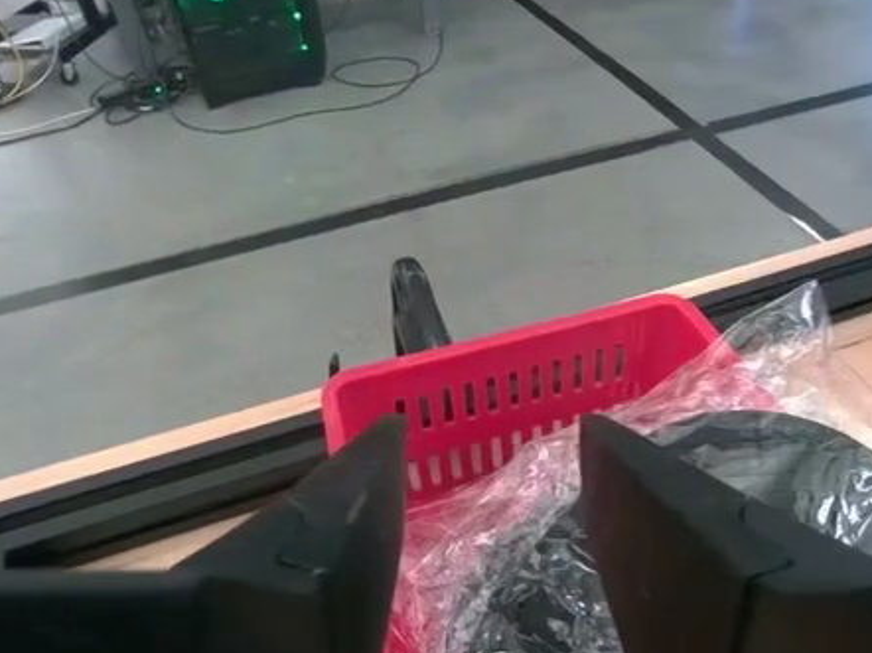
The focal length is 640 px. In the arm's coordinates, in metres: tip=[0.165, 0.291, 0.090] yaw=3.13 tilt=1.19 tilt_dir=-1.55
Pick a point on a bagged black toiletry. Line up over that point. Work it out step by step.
Bagged black toiletry: at (815, 488)
Going straight down, the gripper lands at: (506, 565)
Offset right in the image ≈ 0.065 m
Offset up in the image ≈ 0.007 m
Image right, in the arm's axes = (cos(yaw), sin(yaw)) = (cos(3.13), sin(3.13)) = (-1.000, 0.012)
Image up, in the arm's axes = (-sin(yaw), cos(yaw)) = (-0.012, -1.000)
Move = offset right × image right + offset up × image up = 0.065 × (-1.000, 0.012) + 0.007 × (-0.012, -1.000) = (-0.065, -0.006) m
Target = tip + move = (0.165, 0.291) + (-0.065, -0.006) = (0.100, 0.285) m
Length of the move = √((-0.065)² + (-0.006)²) = 0.065 m
Lined up before the move (within 0.02 m)? 0.065 ≥ 0.02, so no
